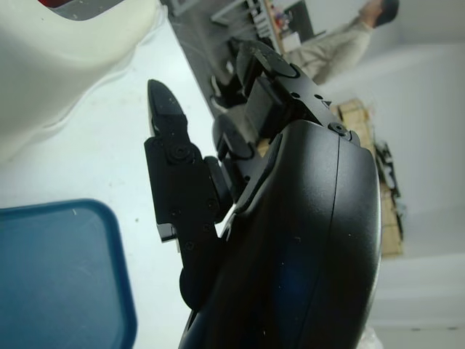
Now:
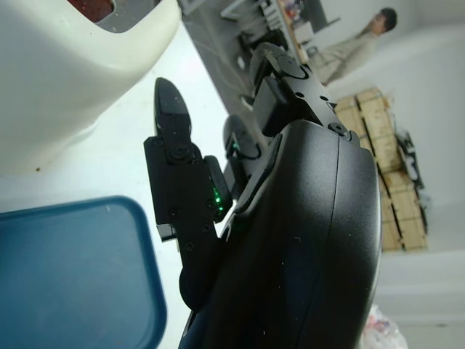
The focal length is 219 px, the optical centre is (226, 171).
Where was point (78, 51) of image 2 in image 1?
[25, 38]
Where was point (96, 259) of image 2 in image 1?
[59, 267]
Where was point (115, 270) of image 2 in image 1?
[81, 278]
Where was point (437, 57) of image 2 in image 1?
[416, 72]
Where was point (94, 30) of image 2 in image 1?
[48, 16]
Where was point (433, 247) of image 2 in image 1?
[409, 254]
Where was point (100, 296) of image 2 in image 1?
[62, 307]
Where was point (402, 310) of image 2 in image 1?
[378, 315]
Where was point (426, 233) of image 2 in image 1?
[401, 239]
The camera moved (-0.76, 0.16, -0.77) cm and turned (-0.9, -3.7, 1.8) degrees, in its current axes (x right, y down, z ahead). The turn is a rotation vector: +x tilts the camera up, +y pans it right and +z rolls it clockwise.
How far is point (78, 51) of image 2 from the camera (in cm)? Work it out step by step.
In image 1: (25, 38)
Lens distortion: too large to triangulate
Depth ≈ 8.0 cm
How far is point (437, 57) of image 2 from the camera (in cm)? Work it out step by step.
In image 1: (416, 72)
Lens distortion: too large to triangulate
Depth ≈ 259.4 cm
